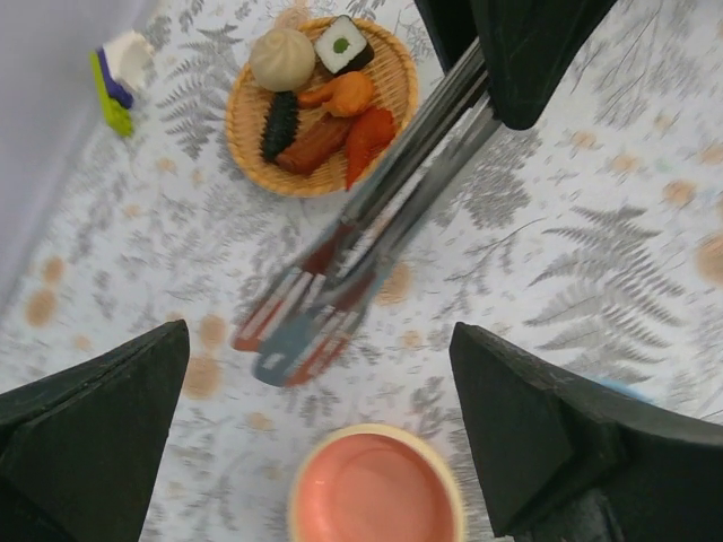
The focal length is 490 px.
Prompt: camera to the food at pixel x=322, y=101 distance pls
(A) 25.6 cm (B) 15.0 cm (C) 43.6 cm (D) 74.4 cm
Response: C

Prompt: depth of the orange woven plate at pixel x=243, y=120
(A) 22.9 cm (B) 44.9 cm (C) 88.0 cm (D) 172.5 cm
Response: B

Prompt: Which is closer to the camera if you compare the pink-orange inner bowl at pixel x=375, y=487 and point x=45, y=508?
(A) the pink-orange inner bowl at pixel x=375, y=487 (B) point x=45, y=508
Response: B

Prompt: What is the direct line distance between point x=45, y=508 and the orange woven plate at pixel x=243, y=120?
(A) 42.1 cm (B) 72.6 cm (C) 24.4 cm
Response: A

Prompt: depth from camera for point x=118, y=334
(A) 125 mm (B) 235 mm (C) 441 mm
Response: C

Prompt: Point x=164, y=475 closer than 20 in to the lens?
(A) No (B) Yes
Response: B

